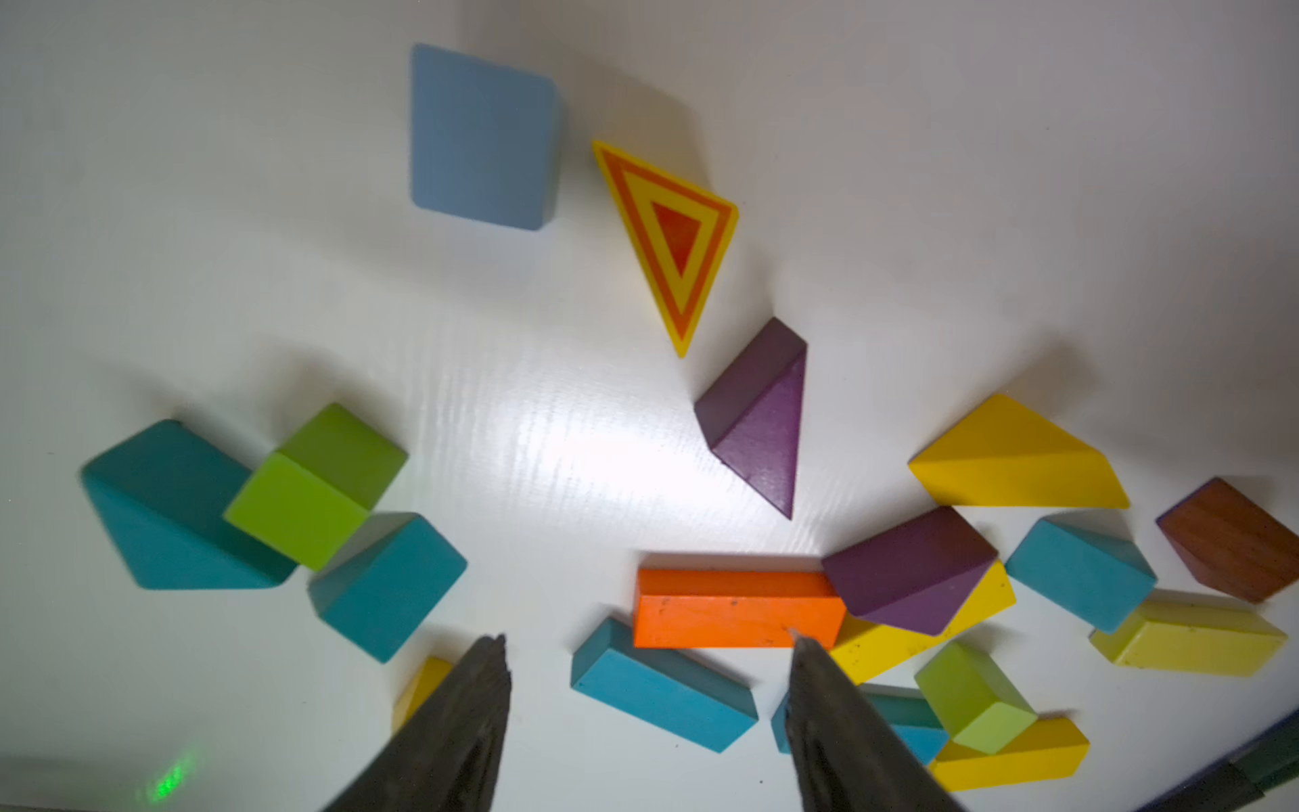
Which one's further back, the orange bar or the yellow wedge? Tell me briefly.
The orange bar.
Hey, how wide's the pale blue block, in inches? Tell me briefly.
It measures about 1.2 inches.
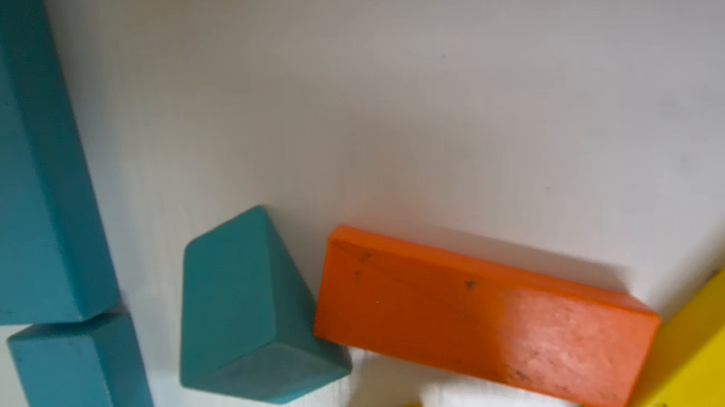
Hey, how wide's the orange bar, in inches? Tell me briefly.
It measures about 1.2 inches.
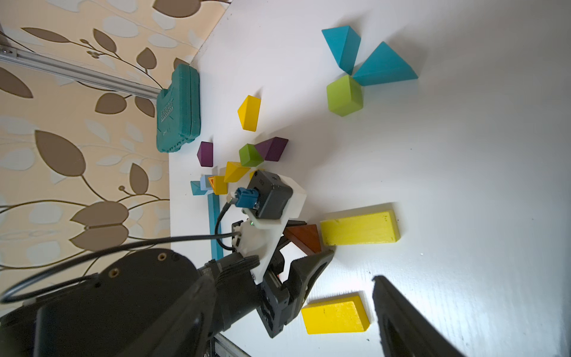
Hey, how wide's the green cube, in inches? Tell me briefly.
It measures about 1.5 inches.
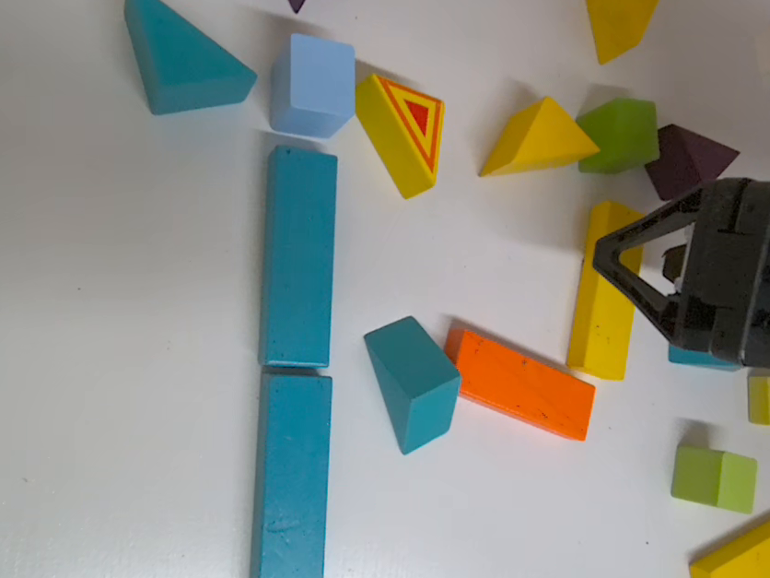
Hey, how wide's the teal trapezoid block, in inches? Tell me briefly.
It measures about 1.4 inches.
